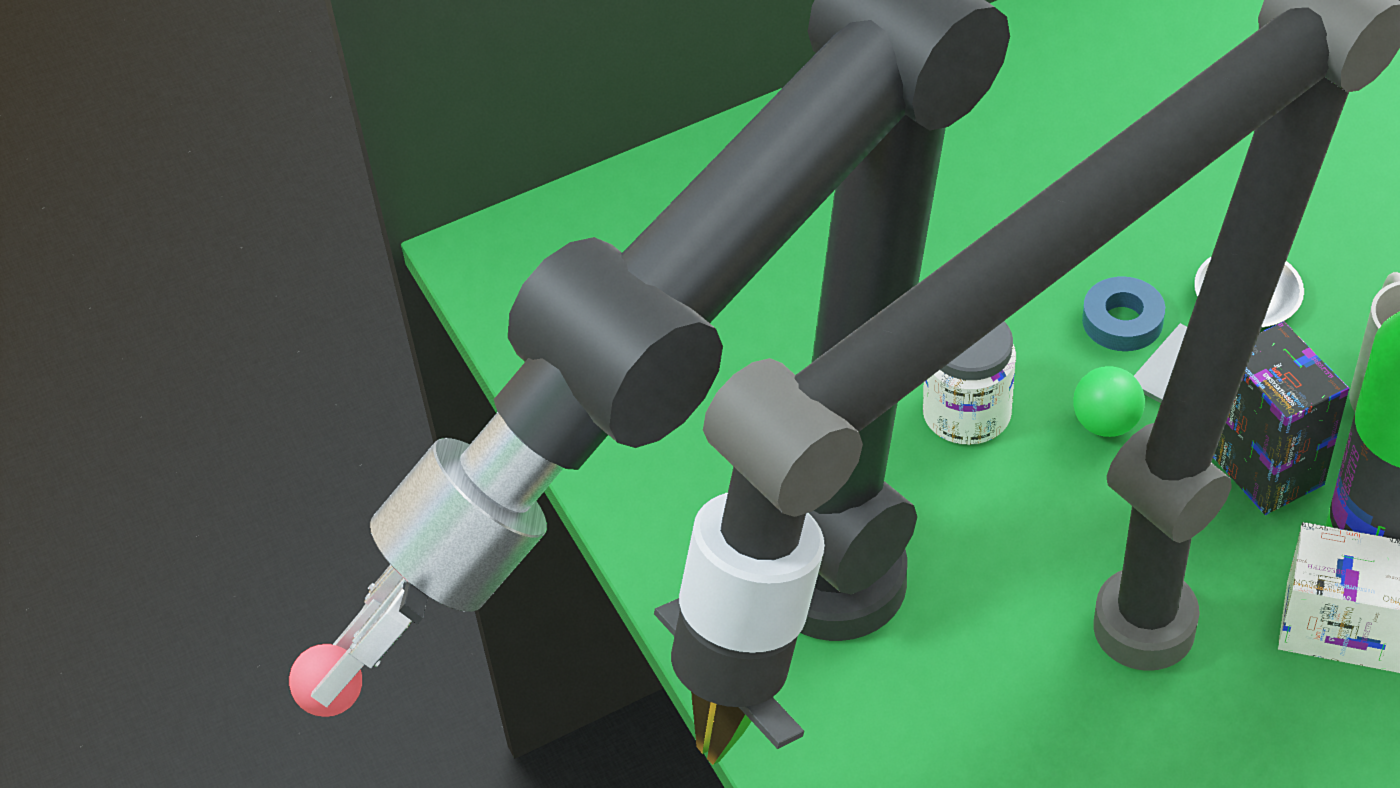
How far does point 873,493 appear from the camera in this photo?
1619 millimetres

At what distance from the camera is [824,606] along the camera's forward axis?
168.5 centimetres

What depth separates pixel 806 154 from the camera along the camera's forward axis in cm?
129.3

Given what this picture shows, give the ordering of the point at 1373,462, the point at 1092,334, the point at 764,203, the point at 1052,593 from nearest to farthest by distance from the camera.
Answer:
1. the point at 764,203
2. the point at 1373,462
3. the point at 1052,593
4. the point at 1092,334

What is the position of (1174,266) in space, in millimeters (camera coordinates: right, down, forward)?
(409, -110, 1928)

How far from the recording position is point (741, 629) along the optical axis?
4.025 feet

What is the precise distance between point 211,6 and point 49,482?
0.96 meters

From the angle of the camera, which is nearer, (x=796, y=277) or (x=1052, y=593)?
(x=1052, y=593)

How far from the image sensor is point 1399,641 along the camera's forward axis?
1.63 meters

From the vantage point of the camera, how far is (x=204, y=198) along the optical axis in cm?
333.3

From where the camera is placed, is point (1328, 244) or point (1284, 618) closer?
point (1284, 618)

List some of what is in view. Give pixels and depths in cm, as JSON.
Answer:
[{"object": "box", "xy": [1282, 421], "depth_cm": 167.0}]

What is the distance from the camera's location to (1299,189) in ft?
4.44

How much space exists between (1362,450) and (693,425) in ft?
1.77

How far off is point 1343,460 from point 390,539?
75.7 centimetres

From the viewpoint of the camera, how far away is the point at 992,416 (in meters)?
1.79

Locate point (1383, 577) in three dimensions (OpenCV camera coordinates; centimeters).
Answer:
(49.4, 13.3, 161.8)

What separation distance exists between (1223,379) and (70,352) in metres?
2.09
